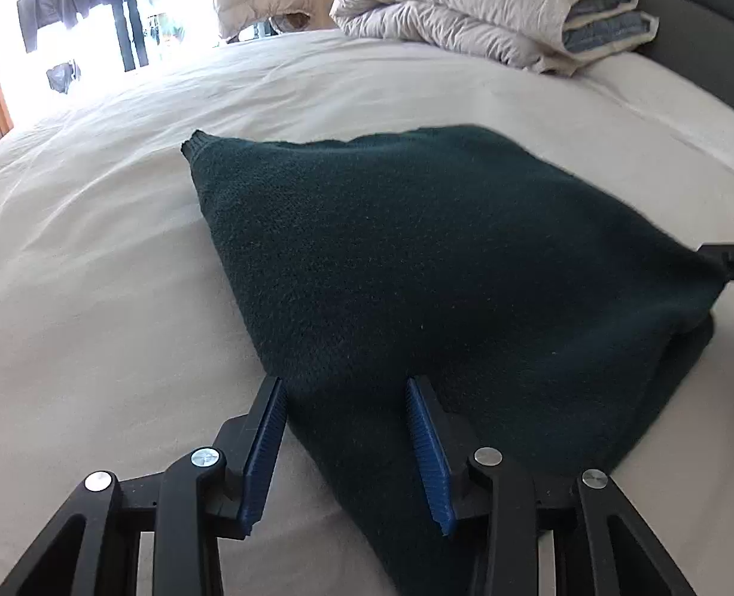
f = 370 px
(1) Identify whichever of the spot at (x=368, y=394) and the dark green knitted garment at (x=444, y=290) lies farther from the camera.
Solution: The dark green knitted garment at (x=444, y=290).
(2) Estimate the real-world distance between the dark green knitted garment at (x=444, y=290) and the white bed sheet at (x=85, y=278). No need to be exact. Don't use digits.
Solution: Eight inches.
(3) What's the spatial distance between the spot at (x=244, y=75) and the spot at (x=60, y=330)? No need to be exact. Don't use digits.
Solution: Twenty-two inches.
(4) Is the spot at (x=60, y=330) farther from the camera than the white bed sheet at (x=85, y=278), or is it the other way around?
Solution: The white bed sheet at (x=85, y=278).
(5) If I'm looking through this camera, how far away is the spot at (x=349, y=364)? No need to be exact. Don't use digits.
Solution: Five inches.
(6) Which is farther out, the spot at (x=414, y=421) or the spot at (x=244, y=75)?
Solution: The spot at (x=244, y=75).
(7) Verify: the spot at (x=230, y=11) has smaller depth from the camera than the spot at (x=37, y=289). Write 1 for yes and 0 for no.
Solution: 0
